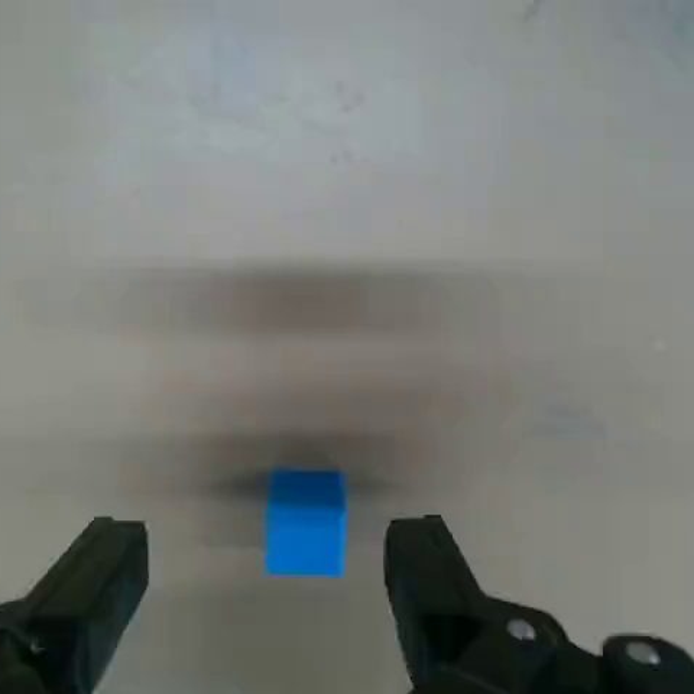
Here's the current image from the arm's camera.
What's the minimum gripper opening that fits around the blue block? 3.4 cm
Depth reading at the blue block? 24.4 cm
